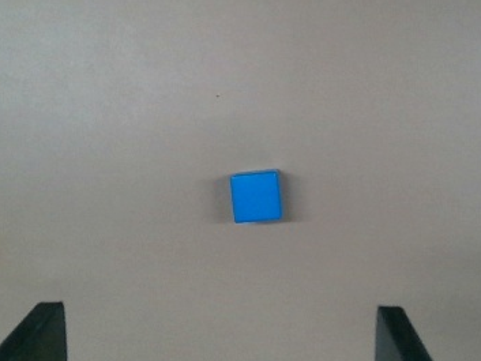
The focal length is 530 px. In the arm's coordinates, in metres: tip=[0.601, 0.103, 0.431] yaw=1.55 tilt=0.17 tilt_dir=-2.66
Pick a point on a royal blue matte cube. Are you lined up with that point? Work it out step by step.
Royal blue matte cube: pixel (255, 190)
Where the gripper would land: (279, 198)
Offset right in the picture ≈ -0.024 m
Offset up in the picture ≈ 0.008 m
Picture right, in the arm's axes = (cos(yaw), sin(yaw)) = (cos(1.55), sin(1.55)) = (0.021, 1.000)
Picture up, in the arm's axes = (-sin(yaw), cos(yaw)) = (-1.000, 0.021)
Move = offset right × picture right + offset up × picture up = -0.024 × (0.021, 1.000) + 0.008 × (-1.000, 0.021) = (-0.009, -0.024) m
Goal = tip + move = (0.601, 0.103) + (-0.009, -0.024) = (0.592, 0.079) m
Length of the move = √((-0.009)² + (-0.024)²) = 0.026 m
Lined up (within 0.02 m)? 0.026 ≥ 0.02, so no
